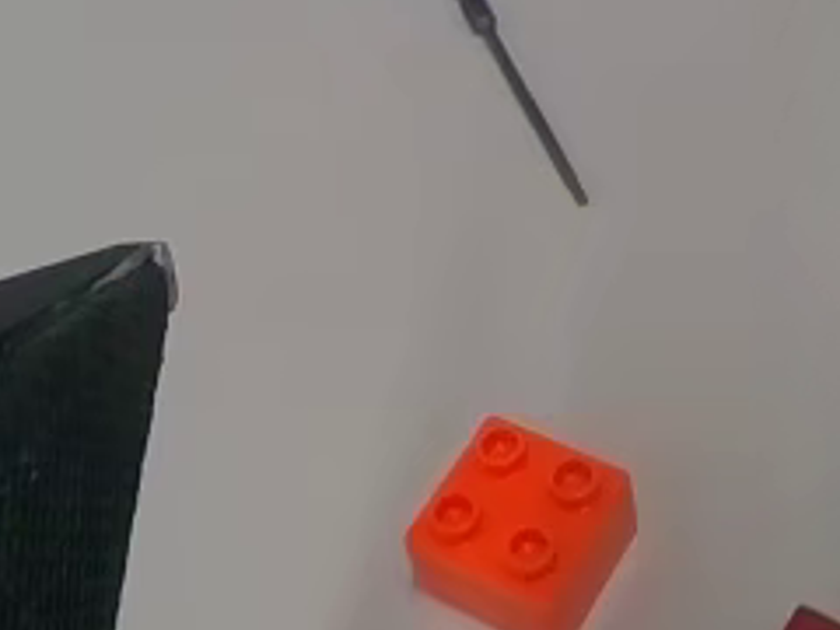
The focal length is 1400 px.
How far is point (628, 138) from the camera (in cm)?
33.9
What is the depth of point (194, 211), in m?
0.338
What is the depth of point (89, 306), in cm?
8.6
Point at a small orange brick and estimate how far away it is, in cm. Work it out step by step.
Pixel: (519, 537)
Endpoints: (476, 618), (566, 447)
Apparent size = sqrt((566 - 476)^2 + (618 - 447)^2) = 193 px
Physical size: about 3.4 cm
Distance from the camera = focal length * physical size / apparent size = 1400 * 3.4 / 193 = 24.7 cm
